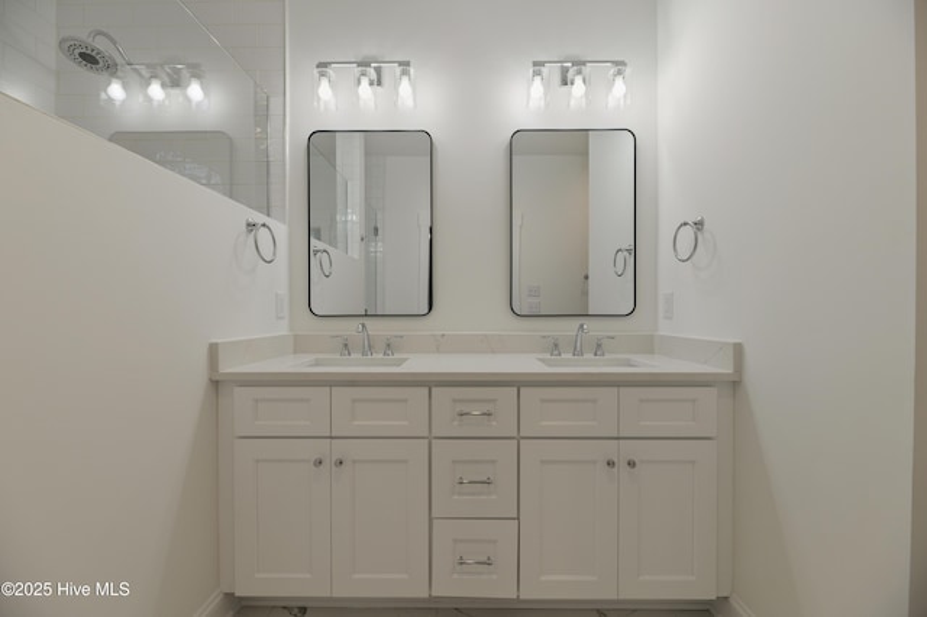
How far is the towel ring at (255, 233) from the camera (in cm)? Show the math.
Edges: (250, 219), (270, 264)
Actual size ≈ 19.7 cm
Size in pixels = √((270 - 250)² + (264 - 219)²) = 49 px
Focal length ≈ 420 px
Distance = focal length · actual size / size in pixels = 420 · 19.7 / 49 = 168.9 cm
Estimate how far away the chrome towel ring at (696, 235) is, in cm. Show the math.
Edges: (697, 217), (682, 262)
Actual size ≈ 19.0 cm
Size in pixels = √((697 - 682)² + (262 - 217)²) = 47 px
Distance = focal length · actual size / size in pixels = 420 · 19.0 / 47 = 169.8 cm
